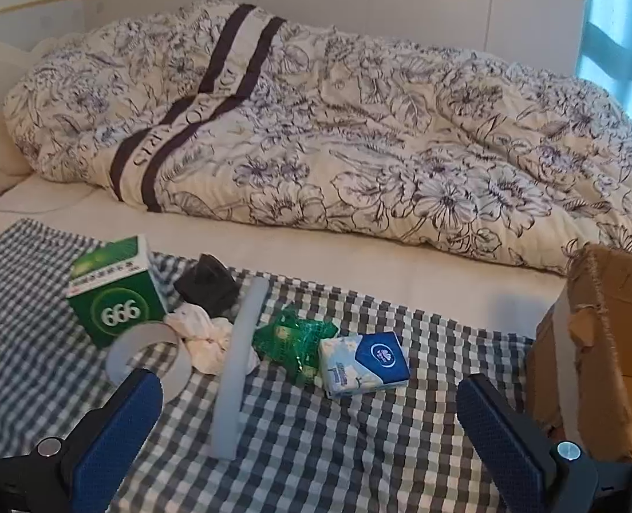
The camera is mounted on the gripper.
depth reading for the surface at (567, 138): 50.4 cm
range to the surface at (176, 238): 49.4 cm
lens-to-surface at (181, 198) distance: 52.3 cm
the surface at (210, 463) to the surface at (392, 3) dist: 122.8 cm
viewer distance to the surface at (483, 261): 45.3 cm
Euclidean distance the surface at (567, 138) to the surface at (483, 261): 32.6 cm
